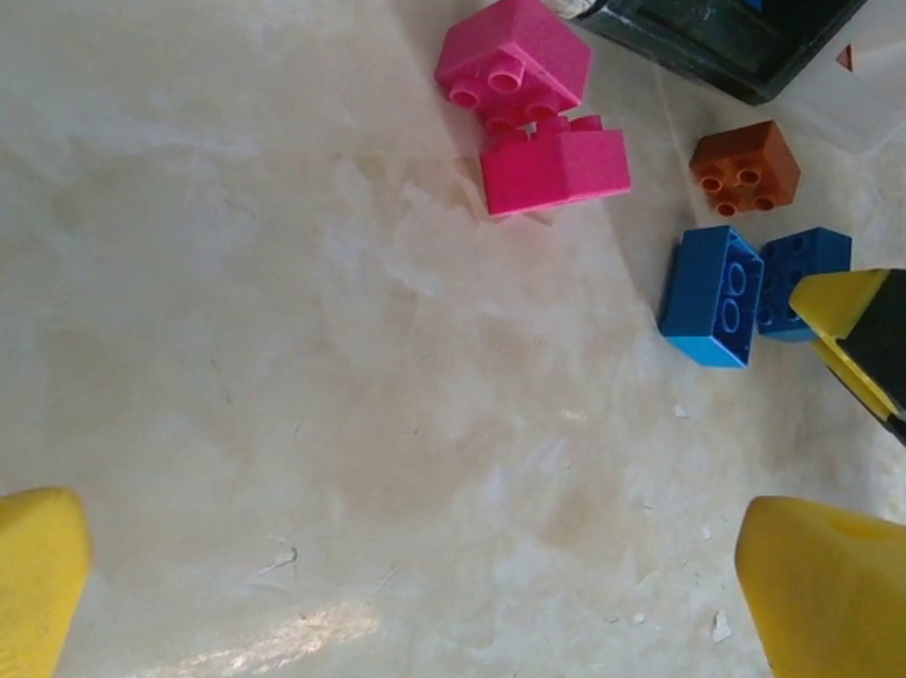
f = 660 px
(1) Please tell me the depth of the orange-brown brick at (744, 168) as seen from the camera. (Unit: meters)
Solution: Around 0.265 meters.
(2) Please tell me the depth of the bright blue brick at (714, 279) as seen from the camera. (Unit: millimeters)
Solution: It's roughly 249 millimeters from the lens.
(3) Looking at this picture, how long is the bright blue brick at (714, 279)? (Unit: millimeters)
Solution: close to 55 millimeters
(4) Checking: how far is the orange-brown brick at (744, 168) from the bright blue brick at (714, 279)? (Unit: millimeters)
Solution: About 53 millimeters apart.
